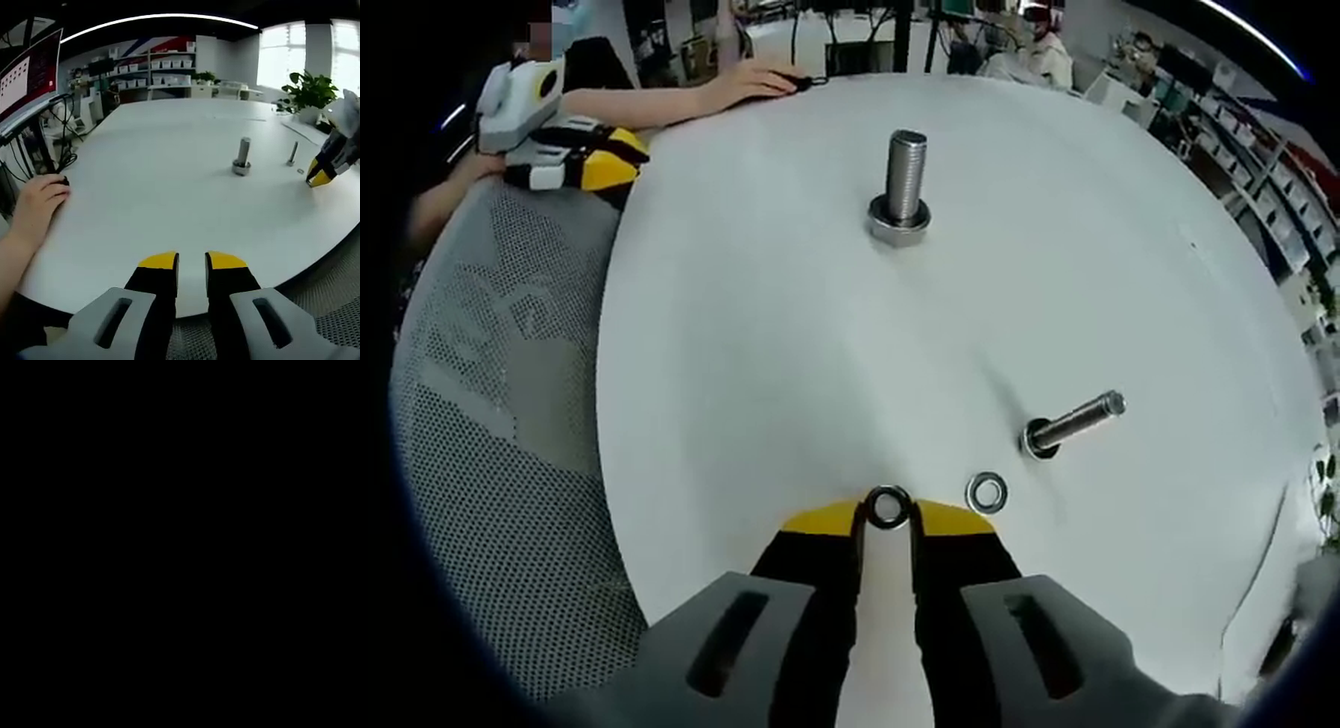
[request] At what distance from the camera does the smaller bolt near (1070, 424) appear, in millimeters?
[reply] ~101 millimeters.
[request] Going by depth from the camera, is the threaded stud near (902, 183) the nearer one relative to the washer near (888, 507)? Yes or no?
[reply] No.
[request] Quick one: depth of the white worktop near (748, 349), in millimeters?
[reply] ~154 millimeters.
